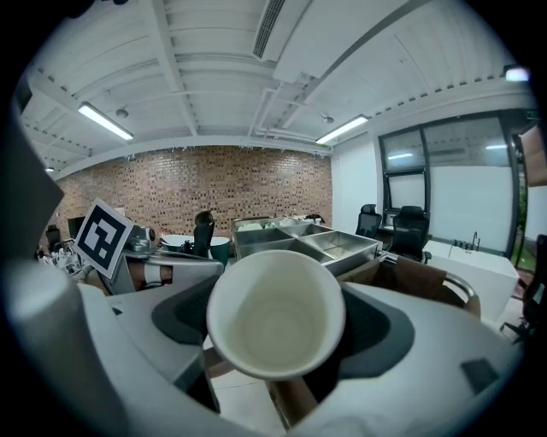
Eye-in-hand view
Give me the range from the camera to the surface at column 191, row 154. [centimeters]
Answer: Depth: 228.2 centimeters.
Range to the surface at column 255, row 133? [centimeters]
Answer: Somewhere near 253.5 centimeters.
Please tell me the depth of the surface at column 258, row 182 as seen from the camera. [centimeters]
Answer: I'd estimate 280.2 centimeters.
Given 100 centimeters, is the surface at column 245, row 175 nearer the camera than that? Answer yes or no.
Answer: no
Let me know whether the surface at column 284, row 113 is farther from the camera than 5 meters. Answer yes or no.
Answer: no
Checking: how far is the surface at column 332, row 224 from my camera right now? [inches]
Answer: 141.2 inches, roughly.
